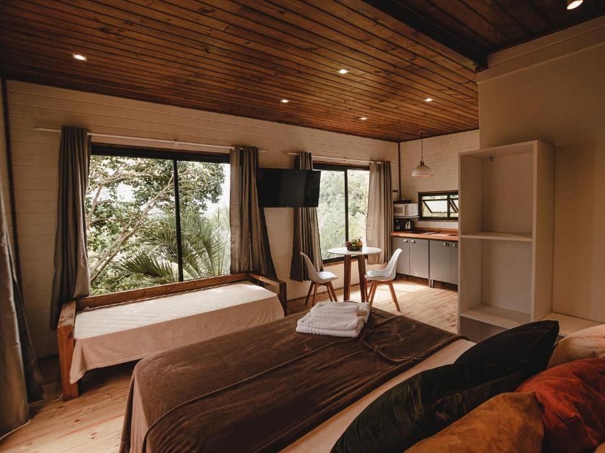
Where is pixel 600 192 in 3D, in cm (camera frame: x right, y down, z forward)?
(184, -21, 193)

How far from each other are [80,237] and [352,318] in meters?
2.86

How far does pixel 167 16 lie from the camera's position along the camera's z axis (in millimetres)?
2034

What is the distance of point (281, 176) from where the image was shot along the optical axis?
457cm

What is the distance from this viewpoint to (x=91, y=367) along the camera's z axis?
2646mm

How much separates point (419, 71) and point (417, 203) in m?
3.64

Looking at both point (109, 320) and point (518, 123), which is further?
point (109, 320)

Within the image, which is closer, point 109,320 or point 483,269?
point 483,269

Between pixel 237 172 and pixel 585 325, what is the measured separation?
3738 mm

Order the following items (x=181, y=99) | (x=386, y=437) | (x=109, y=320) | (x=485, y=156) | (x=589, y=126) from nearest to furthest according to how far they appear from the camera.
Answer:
(x=386, y=437)
(x=589, y=126)
(x=485, y=156)
(x=109, y=320)
(x=181, y=99)

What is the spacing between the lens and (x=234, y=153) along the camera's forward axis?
4230 mm

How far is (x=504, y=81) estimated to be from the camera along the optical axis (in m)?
2.31

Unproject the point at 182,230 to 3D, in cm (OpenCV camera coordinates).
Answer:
(-152, 5, 407)

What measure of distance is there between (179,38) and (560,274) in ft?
10.3

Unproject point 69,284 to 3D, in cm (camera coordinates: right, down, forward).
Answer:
(-235, 59, 322)

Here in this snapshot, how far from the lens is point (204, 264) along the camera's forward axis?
426 centimetres

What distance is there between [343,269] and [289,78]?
350 cm

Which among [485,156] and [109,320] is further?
[109,320]

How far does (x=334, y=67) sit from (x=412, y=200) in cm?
407

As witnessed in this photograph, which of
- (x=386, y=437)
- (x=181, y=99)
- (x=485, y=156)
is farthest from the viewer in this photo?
(x=181, y=99)

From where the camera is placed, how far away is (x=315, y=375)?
1.56 metres

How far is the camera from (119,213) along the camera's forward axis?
3788 millimetres

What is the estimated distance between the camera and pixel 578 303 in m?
2.06
